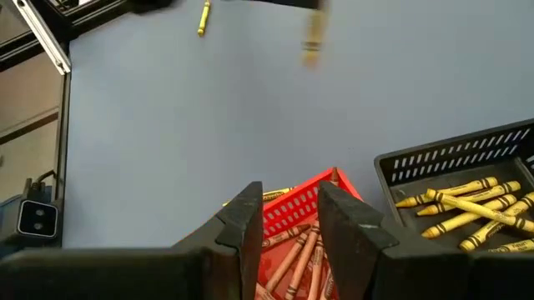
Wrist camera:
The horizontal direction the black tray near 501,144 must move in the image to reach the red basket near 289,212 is left.
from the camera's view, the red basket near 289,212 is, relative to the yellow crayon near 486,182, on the left.
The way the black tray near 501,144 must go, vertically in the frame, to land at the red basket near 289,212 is down.
